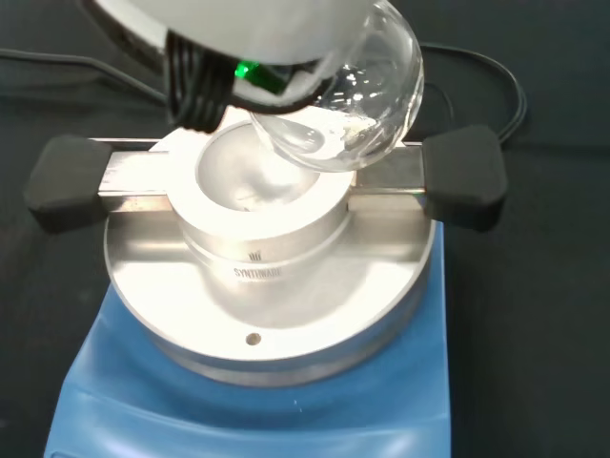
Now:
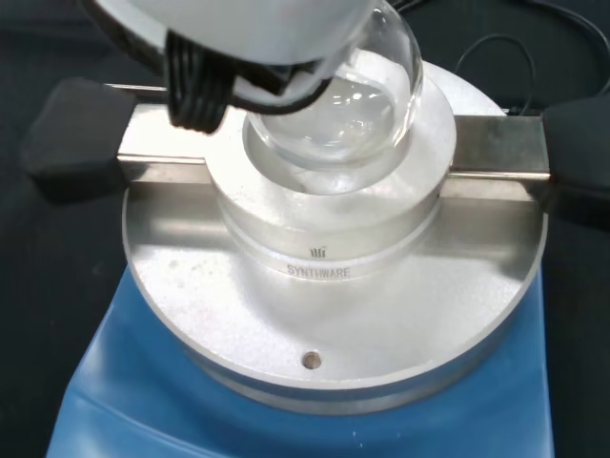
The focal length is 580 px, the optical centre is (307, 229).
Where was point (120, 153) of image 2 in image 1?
[100, 190]
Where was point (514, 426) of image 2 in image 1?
[419, 386]
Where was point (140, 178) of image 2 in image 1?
[117, 209]
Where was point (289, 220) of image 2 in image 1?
[231, 232]
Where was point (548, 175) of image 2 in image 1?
[424, 189]
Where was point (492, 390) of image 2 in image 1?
[403, 361]
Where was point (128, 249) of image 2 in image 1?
[109, 267]
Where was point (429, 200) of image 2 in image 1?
[339, 212]
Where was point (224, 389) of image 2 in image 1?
[191, 375]
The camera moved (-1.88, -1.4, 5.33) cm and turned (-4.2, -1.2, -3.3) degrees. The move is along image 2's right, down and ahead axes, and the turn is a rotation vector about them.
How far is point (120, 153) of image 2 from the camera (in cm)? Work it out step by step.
In image 1: (100, 190)
Lens distortion: small
Corrected for the turn = (100, 190) rotated by (4.2, 1.2, 3.3) degrees = (116, 136)
Parallax in y = 136 − 153 = -17 px
Pixels from centre = 136 − 229 = -93 px
Depth = (focal length × move down − pixels from centre × move ahead) ÷ parallax = (580 × (-1.4) − (-93) × 5.33) ÷ (-17) = (-812 − (-495.69)) ÷ (-17) = -316.31 ÷ (-17) = 18.6 cm
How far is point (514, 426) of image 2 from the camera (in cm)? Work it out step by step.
In image 1: (419, 386)
Lens distortion: small
Corrected for the turn = (419, 386) rotated by (4.2, 1.2, 3.3) degrees = (422, 348)
Parallax in x = 422 − 514 = -92 px
Pixels from centre = 422 − 307 = 115 px
Depth = (focal length × move right − pixels from centre × move ahead) ÷ parallax = (580 × (-1.88) − 115 × 5.33) ÷ (-92) = (-1090.4 − 612.95) ÷ (-92) = -1703.35 ÷ (-92) = 18.5 cm
